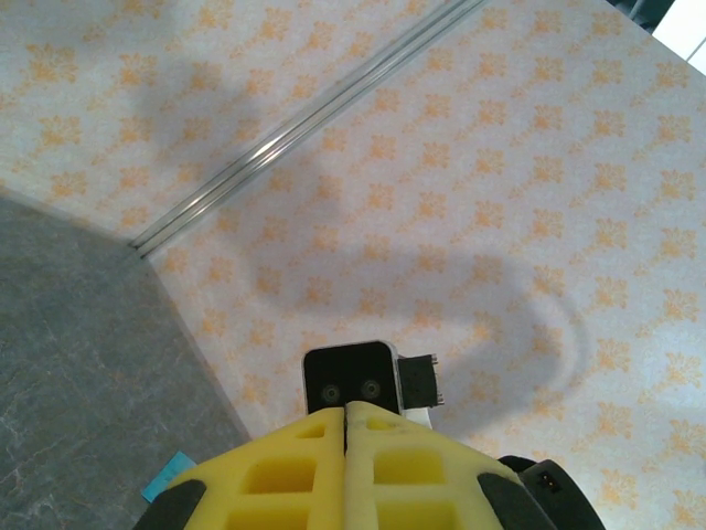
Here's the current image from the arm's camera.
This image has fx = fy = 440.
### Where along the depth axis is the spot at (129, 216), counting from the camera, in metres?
~0.746 metres

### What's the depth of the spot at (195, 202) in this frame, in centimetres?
~79.7 centimetres

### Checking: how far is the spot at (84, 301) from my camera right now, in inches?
~21.0 inches

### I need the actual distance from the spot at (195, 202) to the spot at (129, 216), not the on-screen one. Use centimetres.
~11.5 centimetres

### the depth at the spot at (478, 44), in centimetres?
~79.4 centimetres

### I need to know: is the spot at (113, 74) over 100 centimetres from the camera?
no

